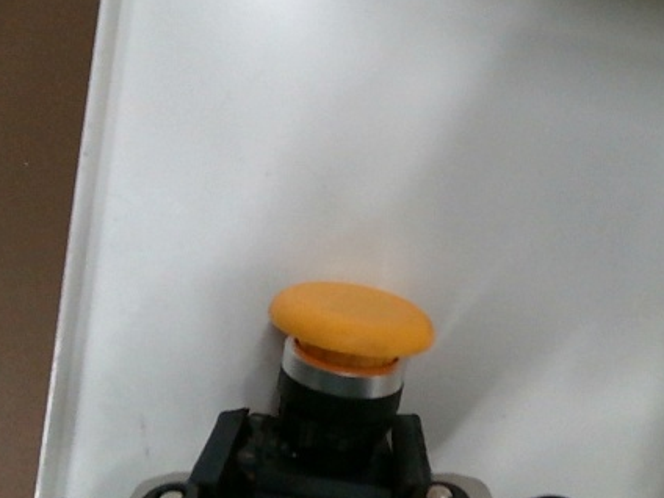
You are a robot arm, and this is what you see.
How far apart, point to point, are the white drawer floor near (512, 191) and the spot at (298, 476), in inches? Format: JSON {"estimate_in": 3.4}
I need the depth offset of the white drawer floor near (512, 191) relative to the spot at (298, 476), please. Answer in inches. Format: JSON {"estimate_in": 1.1}
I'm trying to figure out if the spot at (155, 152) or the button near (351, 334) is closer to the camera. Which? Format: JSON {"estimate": "button near (351, 334)"}
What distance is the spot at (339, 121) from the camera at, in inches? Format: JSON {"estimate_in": 6.0}
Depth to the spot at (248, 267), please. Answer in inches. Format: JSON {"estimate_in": 6.3}
